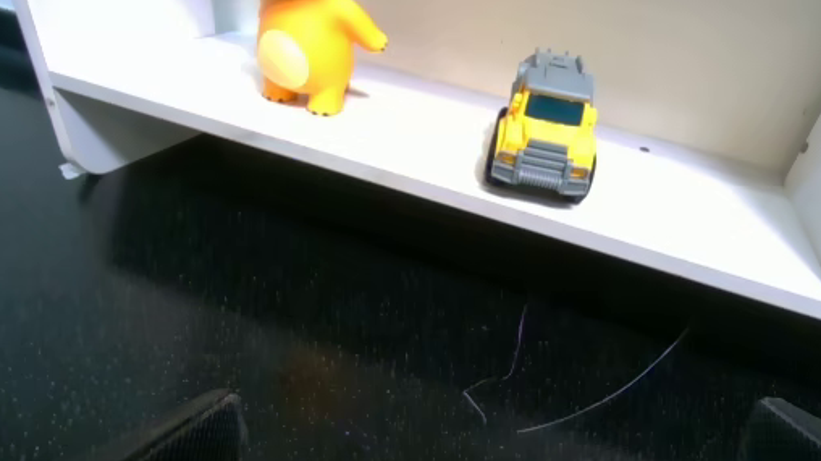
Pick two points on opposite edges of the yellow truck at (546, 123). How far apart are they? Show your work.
Real size ≈ 5.6 cm
Opposite edges: (500, 113), (593, 133)
Apparent size = √((593 - 500)² + (133 - 113)²) = 95 px
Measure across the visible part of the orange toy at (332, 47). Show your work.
Real size ≈ 8.6 cm
Opposite edges: (257, 47), (385, 47)
Apparent size = 385 - 257 = 128 px
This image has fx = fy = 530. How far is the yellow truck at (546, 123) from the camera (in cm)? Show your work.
Distance = focal length · real size / apparent size = 530 · 5.6 / 95 = 31.2 cm
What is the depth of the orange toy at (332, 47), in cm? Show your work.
Distance = focal length · real size / apparent size = 530 · 8.6 / 128 = 35.6 cm
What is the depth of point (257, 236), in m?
0.400
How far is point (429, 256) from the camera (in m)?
0.413
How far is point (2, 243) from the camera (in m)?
0.348
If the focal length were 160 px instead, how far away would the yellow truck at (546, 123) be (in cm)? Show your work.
Distance = focal length · real size / apparent size = 160 · 5.6 / 95 = 9.4 cm
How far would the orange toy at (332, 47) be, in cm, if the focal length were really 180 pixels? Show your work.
Distance = focal length · real size / apparent size = 180 · 8.6 / 128 = 12.1 cm
